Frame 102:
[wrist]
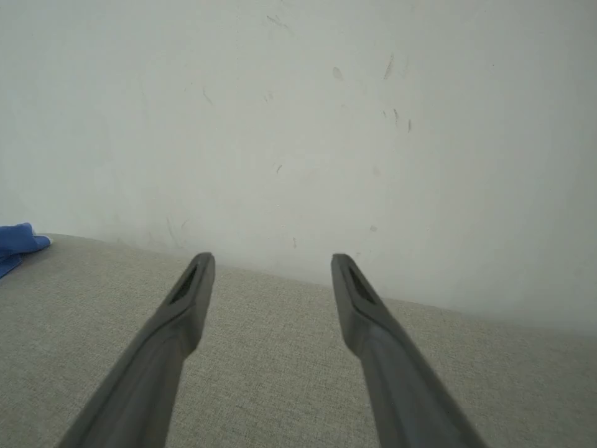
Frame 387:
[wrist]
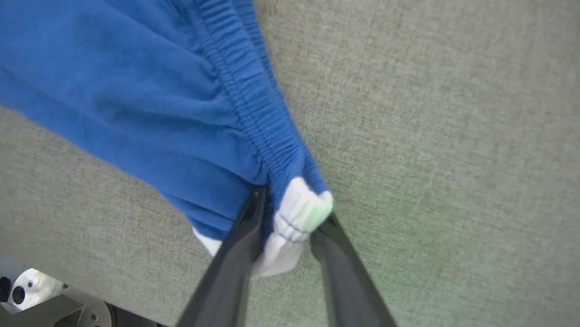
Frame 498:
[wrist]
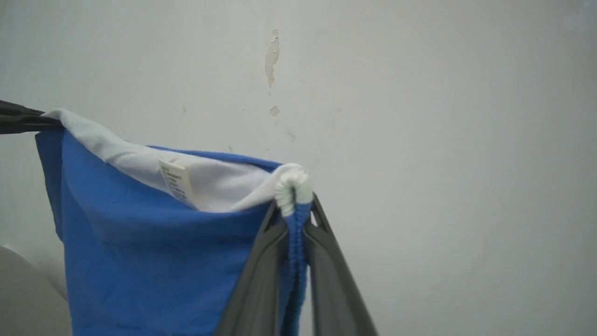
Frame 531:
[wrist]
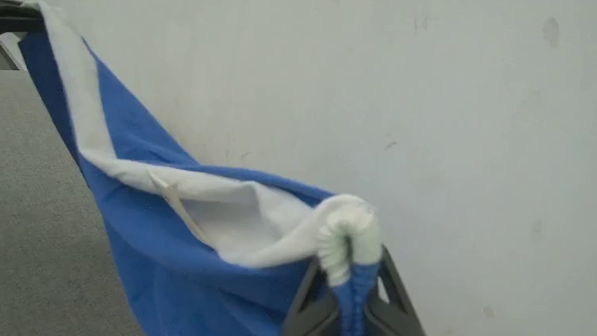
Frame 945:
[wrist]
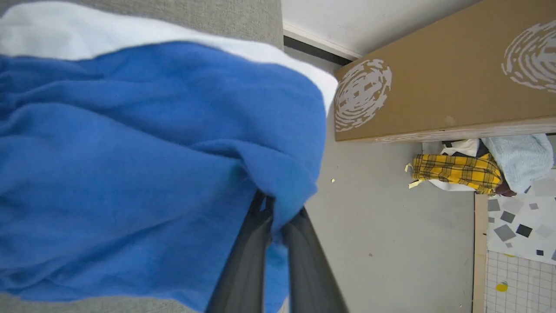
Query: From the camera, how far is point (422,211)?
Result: 94.5cm
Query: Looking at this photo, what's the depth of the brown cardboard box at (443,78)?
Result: 45.4cm
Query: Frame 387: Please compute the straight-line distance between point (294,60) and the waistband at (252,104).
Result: 3.1cm
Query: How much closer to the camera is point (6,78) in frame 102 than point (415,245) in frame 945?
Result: 34.0cm
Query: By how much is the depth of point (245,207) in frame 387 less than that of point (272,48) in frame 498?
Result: 25.7cm
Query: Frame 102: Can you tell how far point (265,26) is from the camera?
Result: 38.9cm
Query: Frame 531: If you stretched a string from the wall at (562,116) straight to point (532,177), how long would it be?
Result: 4.5cm
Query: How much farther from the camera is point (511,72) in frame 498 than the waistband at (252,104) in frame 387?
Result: 16.7cm
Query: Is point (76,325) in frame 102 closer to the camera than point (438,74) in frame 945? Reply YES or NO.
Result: YES
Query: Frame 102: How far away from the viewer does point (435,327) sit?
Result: 34.6cm
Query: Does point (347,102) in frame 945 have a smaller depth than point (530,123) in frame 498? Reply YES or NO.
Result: NO
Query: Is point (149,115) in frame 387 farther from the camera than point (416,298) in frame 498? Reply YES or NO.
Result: NO
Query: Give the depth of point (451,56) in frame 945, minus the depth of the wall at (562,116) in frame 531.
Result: 20.6cm
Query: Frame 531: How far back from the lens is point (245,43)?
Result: 44.9cm
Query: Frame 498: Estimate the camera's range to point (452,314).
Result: 26.9cm
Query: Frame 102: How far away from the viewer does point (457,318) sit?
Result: 36.6cm
